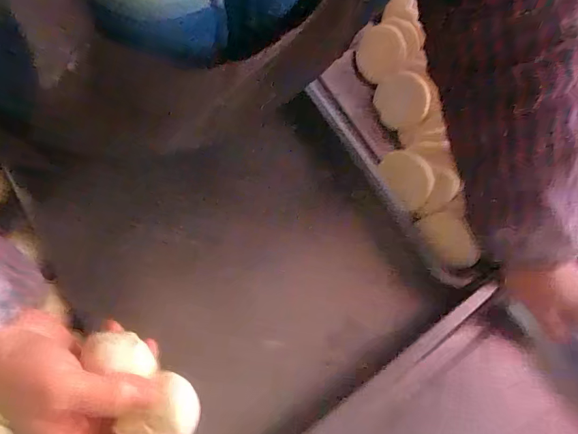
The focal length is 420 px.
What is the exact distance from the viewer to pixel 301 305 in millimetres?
487

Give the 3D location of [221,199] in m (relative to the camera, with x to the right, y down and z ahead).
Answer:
(-0.082, -0.021, 0.502)

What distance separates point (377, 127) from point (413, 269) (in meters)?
0.19

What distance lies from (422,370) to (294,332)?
141 millimetres

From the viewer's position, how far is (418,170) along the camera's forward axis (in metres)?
0.50

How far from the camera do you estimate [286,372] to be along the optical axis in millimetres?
464

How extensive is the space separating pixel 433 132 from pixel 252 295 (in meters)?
0.28

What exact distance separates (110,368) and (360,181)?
34.4 cm

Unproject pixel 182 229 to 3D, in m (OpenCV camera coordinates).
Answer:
(-0.128, 0.015, 0.497)

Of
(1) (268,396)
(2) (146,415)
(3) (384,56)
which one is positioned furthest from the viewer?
(3) (384,56)

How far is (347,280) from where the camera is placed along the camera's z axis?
488 millimetres

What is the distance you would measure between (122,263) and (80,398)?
25.6 cm

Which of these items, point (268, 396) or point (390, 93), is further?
point (390, 93)

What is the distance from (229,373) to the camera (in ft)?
1.51

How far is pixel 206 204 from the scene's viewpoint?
1.639ft

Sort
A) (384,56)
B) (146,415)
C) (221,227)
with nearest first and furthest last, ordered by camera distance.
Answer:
(146,415)
(221,227)
(384,56)

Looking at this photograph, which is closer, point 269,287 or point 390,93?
point 269,287

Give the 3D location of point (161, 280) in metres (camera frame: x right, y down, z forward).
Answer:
(-0.150, 0.075, 0.487)

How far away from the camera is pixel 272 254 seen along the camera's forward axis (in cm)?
49.9

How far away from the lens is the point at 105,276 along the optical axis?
47.1 centimetres

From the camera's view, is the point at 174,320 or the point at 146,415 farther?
the point at 174,320

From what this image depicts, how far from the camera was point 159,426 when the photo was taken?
255 mm

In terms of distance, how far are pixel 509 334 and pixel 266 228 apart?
29.6cm
